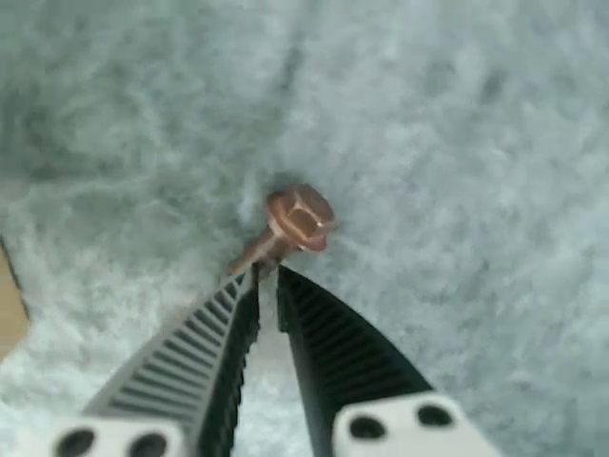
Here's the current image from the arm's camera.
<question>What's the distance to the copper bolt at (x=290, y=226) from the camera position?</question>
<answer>4.8 inches</answer>
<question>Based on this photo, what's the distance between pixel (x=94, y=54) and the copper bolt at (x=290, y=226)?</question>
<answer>2.8 inches</answer>
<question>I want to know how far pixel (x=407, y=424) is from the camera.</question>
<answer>2.8 inches</answer>
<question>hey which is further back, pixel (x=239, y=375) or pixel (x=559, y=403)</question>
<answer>pixel (x=559, y=403)</answer>
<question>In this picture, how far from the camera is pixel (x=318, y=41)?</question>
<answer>4.5 inches</answer>
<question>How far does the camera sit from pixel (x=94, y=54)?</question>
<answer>4.6 inches</answer>
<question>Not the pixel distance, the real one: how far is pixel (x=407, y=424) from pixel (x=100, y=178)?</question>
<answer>4.4 inches</answer>
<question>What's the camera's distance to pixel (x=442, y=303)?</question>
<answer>5.8 inches</answer>
